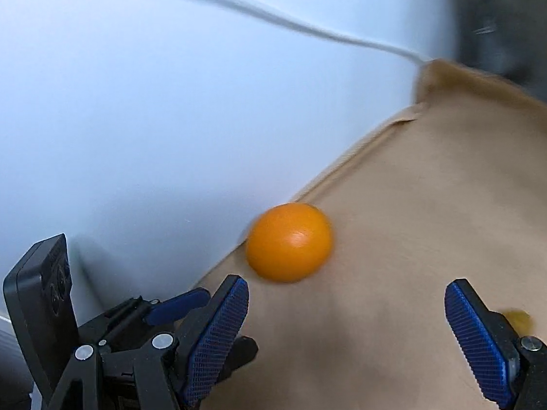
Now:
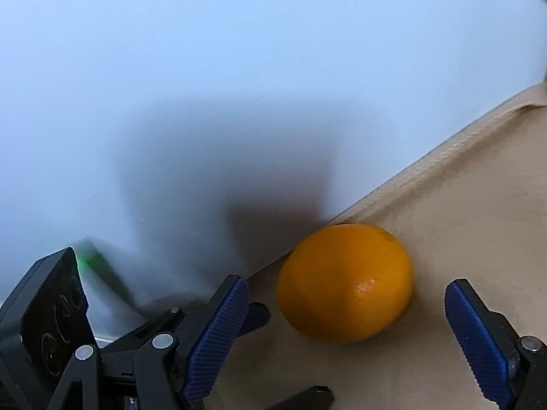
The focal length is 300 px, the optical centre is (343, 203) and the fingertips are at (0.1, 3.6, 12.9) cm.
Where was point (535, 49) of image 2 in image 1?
[400, 85]
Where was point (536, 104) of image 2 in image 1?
[405, 120]
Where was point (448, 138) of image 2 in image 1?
[347, 148]
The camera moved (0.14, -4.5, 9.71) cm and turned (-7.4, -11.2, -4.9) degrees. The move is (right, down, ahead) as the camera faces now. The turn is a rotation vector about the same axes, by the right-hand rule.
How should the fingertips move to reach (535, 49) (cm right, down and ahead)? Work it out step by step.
In image 1: (400, 85)
Lens distortion: too large to triangulate
Depth by eye ≈ 12.4 cm
Right of the camera ≈ 10.6 cm
Down from the camera ≈ -8.5 cm
Offset = (right, down, depth) - fingertips = (10.6, -8.5, 12.4) - (0.1, 3.6, 12.9) = (10.5, -12.1, -0.5) cm
Is that point where the fingertips would close? no
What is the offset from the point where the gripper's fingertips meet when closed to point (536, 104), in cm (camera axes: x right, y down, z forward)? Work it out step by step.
In image 1: (405, 120)
Lens distortion: too large to triangulate
Depth by eye ≈ 14.5 cm
Right of the camera ≈ 11.5 cm
Down from the camera ≈ -6.0 cm
Offset = (right, down, depth) - fingertips = (11.5, -6.0, 14.5) - (0.1, 3.6, 12.9) = (11.4, -9.6, 1.6) cm
Is that point where the fingertips would close? no
